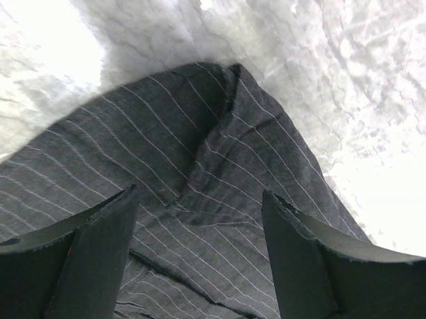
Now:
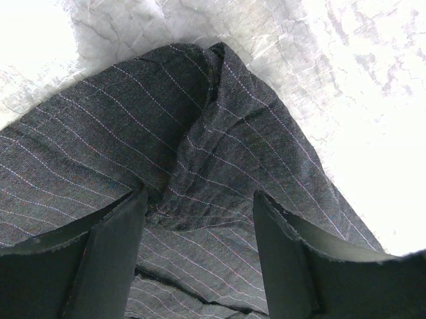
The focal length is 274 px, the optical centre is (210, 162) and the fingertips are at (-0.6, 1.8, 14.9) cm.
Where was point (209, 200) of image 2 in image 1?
[221, 199]
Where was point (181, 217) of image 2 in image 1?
[196, 212]
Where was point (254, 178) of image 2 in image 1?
[262, 182]
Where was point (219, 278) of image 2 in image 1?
[226, 278]
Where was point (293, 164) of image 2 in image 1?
[296, 169]
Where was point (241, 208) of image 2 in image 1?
[249, 210]
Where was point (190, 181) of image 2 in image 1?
[206, 180]
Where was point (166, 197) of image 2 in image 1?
[185, 192]
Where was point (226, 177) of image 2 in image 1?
[237, 179]
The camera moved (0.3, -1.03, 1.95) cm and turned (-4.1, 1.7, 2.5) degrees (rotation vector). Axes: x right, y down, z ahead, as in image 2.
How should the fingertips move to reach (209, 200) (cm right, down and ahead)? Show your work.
Same point in image 1: (221, 199)
Lens distortion: small
Corrected for the turn = (221, 199) rotated by (4.1, -1.7, -2.5) degrees = (214, 179)
Shift in y = 179 − 200 = -21 px
Pixels from centre = 179 − 162 = 17 px
Depth = (focal length × move down − pixels from centre × move ahead) ÷ shift = (274 × (-1.03) − 17 × 1.95) ÷ (-21) = (-282.22 − 33.15) ÷ (-21) = -315.37 ÷ (-21) = 15.0 cm
Right of the camera = (x − centre x) × depth ÷ focal length = (209 − 210) × 15.0 ÷ 274 = -0.1 cm
Down from the camera = (y − centre y) × depth ÷ focal length = (200 − 162) × 15.0 ÷ 274 = 2.1 cm
Offset = (right, down, depth) − fingertips = (-0.1, 2.1, 15.0) − (-0.6, 1.8, 14.9) = (0.5, 0.3, 0.1) cm
Between the fingers? yes
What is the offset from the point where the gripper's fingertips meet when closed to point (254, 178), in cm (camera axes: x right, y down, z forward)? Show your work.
Same point in image 1: (262, 182)
Lens distortion: small
Corrected for the turn = (262, 182) rotated by (4.1, -1.7, -2.5) degrees = (254, 160)
Shift in y = 160 − 178 = -18 px
Pixels from centre = 160 − 162 = -2 px
Depth = (focal length × move down − pixels from centre × move ahead) ÷ shift = (274 × (-1.03) − (-2) × 1.95) ÷ (-18) = (-282.22 − (-3.9)) ÷ (-18) = -278.32 ÷ (-18) = 15.5 cm
Right of the camera = (x − centre x) × depth ÷ focal length = (254 − 210) × 15.5 ÷ 274 = 2.5 cm
Down from the camera = (y − centre y) × depth ÷ focal length = (178 − 162) × 15.5 ÷ 274 = 0.9 cm
Offset = (right, down, depth) − fingertips = (2.5, 0.9, 15.5) − (-0.6, 1.8, 14.9) = (3.1, -0.9, 0.6) cm
Between the fingers? maybe
